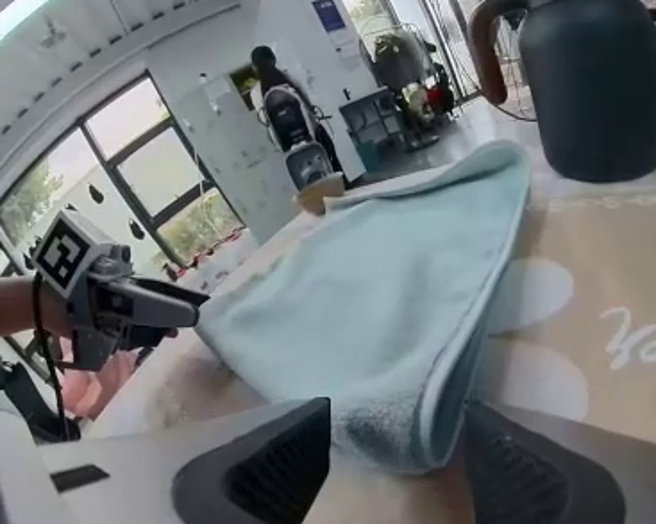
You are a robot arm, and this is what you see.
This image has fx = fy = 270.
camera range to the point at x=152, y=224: 311 cm
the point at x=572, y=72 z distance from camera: 14 cm
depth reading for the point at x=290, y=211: 292 cm
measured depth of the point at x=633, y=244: 11 cm
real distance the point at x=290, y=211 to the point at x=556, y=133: 283 cm
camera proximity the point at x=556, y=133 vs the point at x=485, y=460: The point at x=485, y=460
